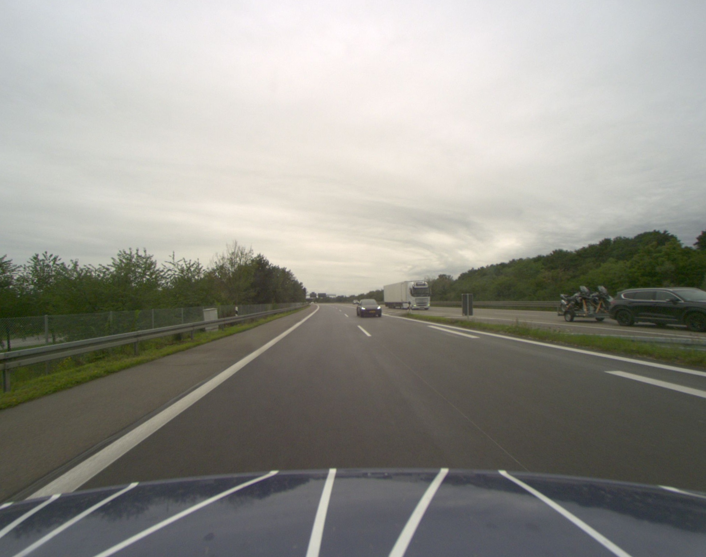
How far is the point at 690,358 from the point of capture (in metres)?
7.30

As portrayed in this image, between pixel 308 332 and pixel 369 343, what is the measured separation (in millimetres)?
5449

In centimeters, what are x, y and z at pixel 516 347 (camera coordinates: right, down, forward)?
(516, 222, 1071)

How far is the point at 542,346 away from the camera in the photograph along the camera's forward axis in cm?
1054

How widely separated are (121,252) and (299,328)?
48.5 ft

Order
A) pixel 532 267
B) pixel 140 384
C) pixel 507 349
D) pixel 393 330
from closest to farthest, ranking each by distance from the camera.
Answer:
pixel 140 384
pixel 507 349
pixel 393 330
pixel 532 267

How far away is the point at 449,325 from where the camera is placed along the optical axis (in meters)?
19.2

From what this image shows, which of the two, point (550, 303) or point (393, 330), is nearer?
point (393, 330)

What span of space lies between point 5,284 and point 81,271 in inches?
659

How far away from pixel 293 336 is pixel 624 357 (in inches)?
469

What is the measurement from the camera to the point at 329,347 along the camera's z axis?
11.6 metres

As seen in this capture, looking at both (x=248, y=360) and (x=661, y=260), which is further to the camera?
(x=661, y=260)

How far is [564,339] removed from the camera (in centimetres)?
1084

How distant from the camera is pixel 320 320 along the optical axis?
88.0ft

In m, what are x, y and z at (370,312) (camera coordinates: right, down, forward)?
(1.59, 3.40, 32.03)

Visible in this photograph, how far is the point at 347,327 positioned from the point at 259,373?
39.8 ft

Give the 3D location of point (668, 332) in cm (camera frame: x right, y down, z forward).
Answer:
(1211, 214, 1343)

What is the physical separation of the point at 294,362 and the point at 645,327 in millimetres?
15000

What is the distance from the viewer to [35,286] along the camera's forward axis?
36256mm

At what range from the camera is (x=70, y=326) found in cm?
1983

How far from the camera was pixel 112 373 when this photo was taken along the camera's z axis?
7458 millimetres

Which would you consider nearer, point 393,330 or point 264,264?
point 393,330

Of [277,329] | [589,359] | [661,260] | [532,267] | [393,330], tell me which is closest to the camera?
[589,359]
